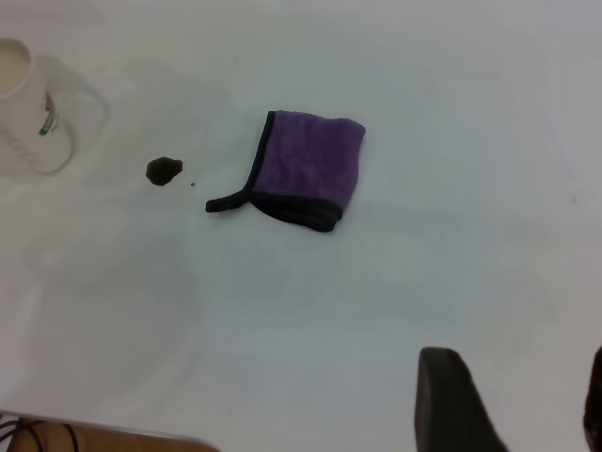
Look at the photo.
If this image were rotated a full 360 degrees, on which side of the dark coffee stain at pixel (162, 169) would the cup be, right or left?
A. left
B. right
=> A
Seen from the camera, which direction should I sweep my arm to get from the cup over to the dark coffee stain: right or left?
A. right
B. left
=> A
